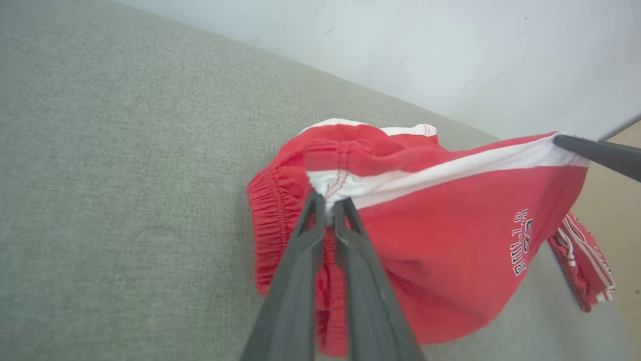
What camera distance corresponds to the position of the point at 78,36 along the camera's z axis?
0.635 feet

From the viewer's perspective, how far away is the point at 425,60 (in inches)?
22.56

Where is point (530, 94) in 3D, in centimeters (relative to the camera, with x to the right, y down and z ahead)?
(62.4, -25.4, 71.8)

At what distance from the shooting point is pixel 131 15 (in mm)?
248

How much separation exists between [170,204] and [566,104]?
1.121 metres

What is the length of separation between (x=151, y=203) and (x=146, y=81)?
4.40 inches

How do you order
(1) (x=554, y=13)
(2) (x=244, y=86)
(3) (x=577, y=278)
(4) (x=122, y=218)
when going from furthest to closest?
(1) (x=554, y=13)
(3) (x=577, y=278)
(2) (x=244, y=86)
(4) (x=122, y=218)

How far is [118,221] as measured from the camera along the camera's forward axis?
0.131 meters

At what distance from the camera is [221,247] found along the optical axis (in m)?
0.148

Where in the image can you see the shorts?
(452, 241)

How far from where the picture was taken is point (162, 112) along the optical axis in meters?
0.183

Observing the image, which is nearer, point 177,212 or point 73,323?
point 73,323

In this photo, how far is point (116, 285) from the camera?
0.381 feet

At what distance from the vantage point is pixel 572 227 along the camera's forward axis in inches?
13.55

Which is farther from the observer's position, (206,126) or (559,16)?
(559,16)

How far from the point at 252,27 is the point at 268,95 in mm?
287

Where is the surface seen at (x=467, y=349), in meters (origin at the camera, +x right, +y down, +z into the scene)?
(0.120, 0.137, 0.190)

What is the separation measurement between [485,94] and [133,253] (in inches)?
33.24
